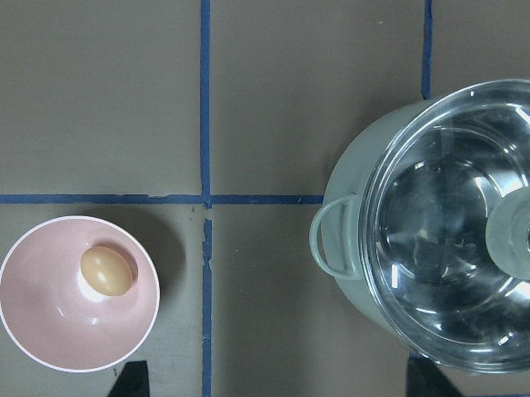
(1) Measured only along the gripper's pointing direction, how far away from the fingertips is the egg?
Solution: Roughly 26.2 cm.
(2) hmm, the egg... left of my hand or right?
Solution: Left.
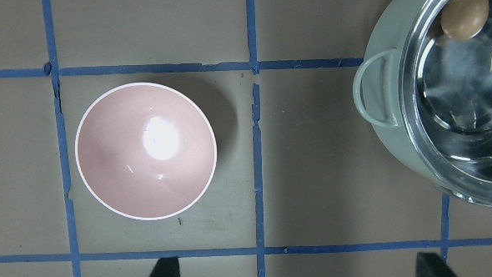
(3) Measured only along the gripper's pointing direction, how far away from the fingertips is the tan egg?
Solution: Roughly 23.4 cm.
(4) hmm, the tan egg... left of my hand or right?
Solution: Right.
